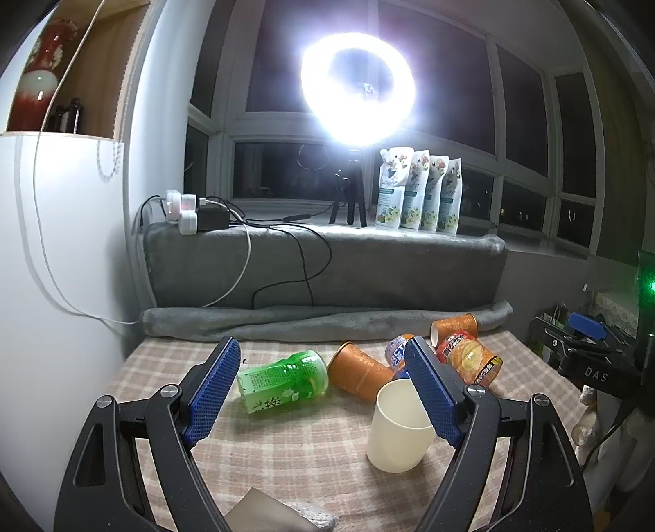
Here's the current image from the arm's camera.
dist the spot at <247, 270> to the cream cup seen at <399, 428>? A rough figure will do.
37cm
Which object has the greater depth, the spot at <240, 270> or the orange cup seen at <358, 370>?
the spot at <240, 270>
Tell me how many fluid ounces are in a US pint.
There are 16 US fluid ounces in a US pint.
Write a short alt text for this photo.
Gripper with blue pads over cups and a green bottle on a checkered cloth, with a bright ring light by dark windows.
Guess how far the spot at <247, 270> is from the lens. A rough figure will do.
46cm
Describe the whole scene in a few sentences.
A gripper with blue ridged pads reaches over a checkered cloth where a green bottle, a cream cup and several orange and brown containers are grouped together. Behind them, a grey padded ledge holds a glowing ring light on a tripod and a row of four white pouches with green designs. Curved windows in the background look out onto darkness, and a second arm-like device stands on the right.
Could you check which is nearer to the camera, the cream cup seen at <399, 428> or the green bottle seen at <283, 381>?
the cream cup
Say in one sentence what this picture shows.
The picture shows a black gripper with blue pads over a checkered cloth with cups and a green bottle, in front of a window ledge lit by a ring light.
